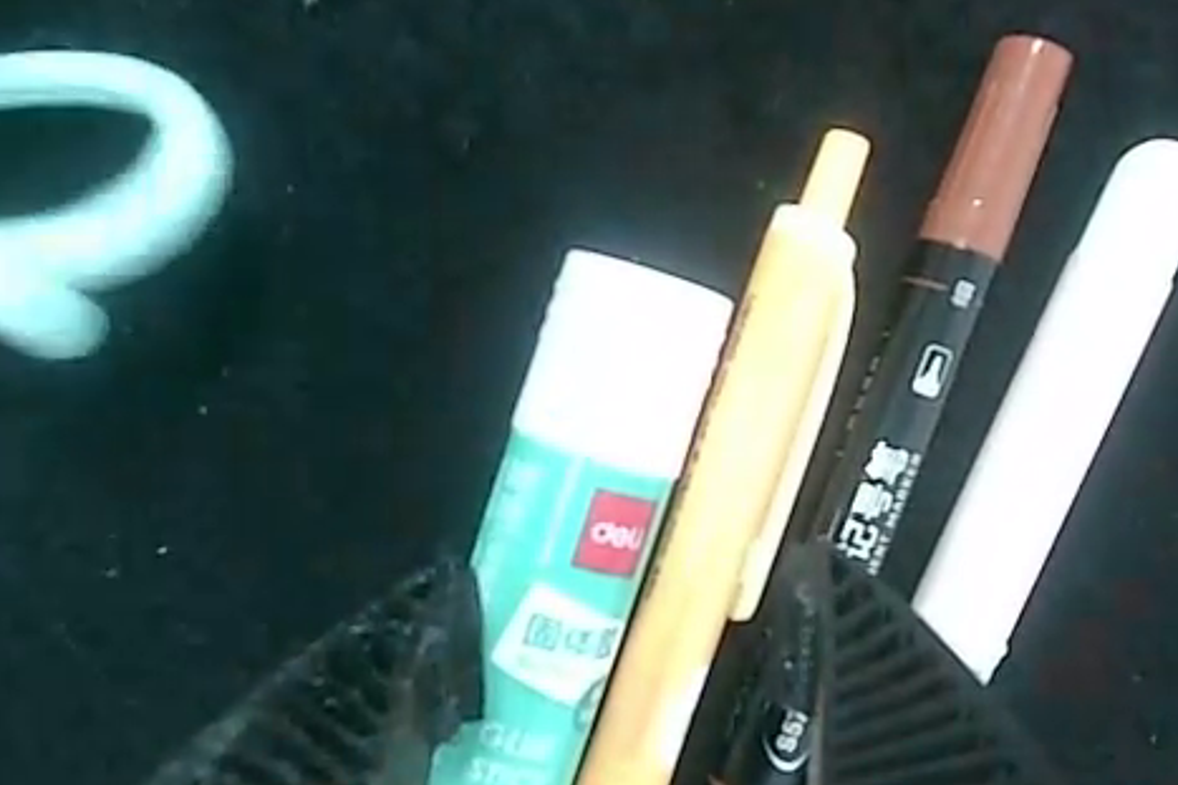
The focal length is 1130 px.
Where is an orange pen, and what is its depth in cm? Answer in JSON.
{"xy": [737, 561], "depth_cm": 13.1}
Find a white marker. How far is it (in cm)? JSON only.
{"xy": [1070, 405], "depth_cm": 13.3}
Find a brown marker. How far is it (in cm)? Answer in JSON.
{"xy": [952, 306], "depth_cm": 13.4}
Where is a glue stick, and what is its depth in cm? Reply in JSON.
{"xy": [568, 612], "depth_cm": 12.2}
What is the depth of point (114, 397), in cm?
13.2
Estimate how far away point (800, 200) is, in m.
0.134
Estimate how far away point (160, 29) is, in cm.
12.7
